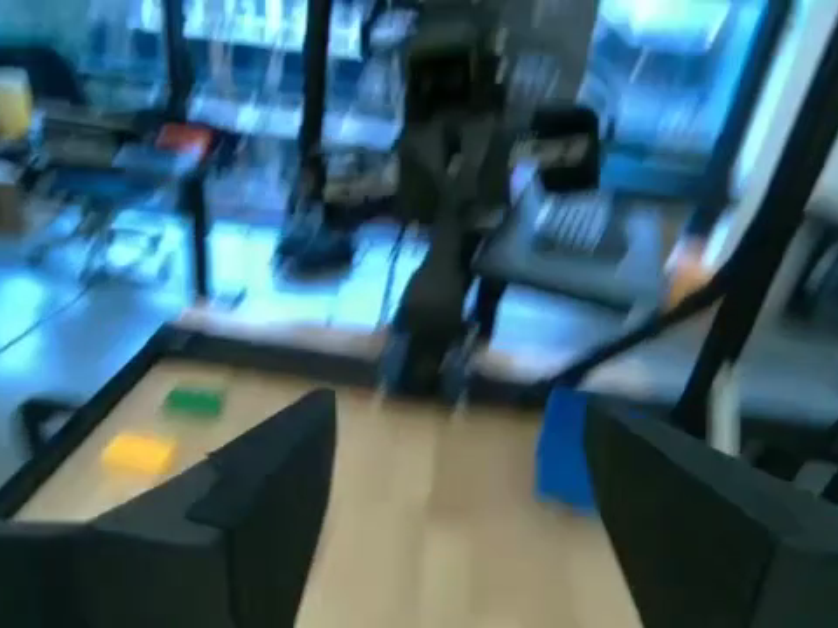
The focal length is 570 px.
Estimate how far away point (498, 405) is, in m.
0.766
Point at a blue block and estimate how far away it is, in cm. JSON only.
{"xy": [563, 463], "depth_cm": 60.2}
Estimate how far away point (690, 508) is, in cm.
7.1
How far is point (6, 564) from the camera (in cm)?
3.5
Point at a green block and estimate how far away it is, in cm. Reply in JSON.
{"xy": [189, 402], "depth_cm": 68.6}
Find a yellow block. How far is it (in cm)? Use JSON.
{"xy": [135, 452], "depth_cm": 58.5}
